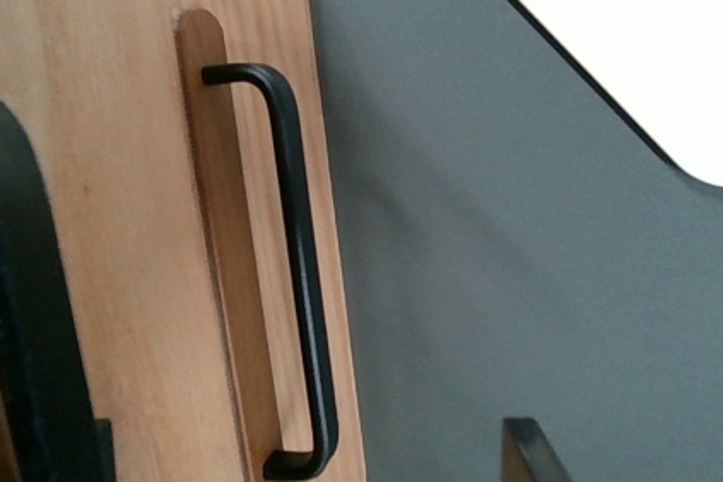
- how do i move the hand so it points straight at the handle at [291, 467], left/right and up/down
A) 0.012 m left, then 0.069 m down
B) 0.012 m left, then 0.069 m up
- A
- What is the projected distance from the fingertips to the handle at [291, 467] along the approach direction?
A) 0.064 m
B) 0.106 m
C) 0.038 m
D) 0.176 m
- B
